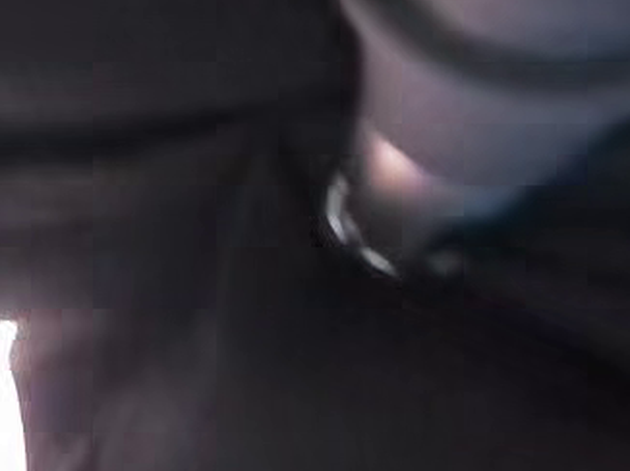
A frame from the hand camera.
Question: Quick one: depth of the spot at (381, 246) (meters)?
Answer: I'd estimate 0.111 m.

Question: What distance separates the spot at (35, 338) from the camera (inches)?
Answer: Roughly 5.7 in from the viewpoint.

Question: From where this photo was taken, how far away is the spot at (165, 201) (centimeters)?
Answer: Roughly 11.4 cm from the viewpoint.

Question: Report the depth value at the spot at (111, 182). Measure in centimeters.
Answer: The depth is 10.8 cm.

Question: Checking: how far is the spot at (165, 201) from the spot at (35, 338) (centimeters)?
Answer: Looks like 6.0 cm.

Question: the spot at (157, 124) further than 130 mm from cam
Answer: no

